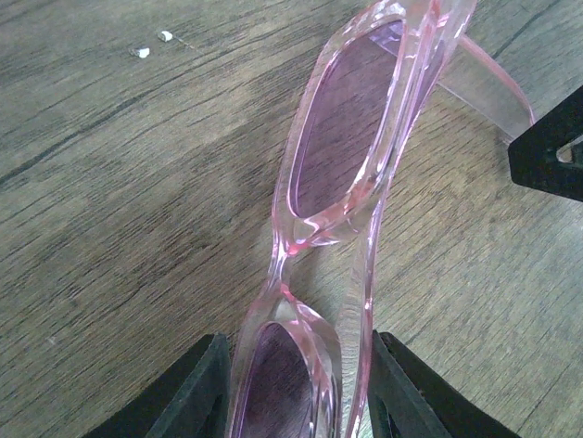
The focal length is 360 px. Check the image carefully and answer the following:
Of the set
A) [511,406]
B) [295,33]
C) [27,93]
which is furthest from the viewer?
[511,406]

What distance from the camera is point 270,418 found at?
0.10 m

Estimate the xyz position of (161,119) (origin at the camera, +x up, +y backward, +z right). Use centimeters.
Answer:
(2.6, -9.7, -3.4)

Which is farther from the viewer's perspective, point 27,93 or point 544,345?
point 544,345

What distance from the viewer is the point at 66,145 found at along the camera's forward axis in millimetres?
89

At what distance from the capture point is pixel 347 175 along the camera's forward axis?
113 mm

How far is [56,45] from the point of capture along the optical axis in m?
0.09

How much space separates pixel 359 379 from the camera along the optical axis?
10.9 centimetres

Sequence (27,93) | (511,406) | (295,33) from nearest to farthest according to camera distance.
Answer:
1. (27,93)
2. (295,33)
3. (511,406)

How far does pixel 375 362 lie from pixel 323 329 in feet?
0.08

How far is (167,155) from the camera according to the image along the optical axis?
9.7 cm

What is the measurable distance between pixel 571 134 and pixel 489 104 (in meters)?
0.04

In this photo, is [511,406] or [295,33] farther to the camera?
[511,406]

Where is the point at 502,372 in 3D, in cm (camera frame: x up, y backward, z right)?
(-5.6, -13.0, 7.7)

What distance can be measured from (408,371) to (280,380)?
0.152ft

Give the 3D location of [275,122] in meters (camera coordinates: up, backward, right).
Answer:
(0.028, -0.107, -0.005)

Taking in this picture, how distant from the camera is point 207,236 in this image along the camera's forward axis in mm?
99

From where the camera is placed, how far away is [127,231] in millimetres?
93

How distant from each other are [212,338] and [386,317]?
0.06 meters

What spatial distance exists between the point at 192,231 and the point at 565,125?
0.372 feet

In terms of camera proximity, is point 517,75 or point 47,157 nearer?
point 47,157

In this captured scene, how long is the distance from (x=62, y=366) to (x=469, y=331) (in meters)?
0.12

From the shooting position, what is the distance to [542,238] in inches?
5.50
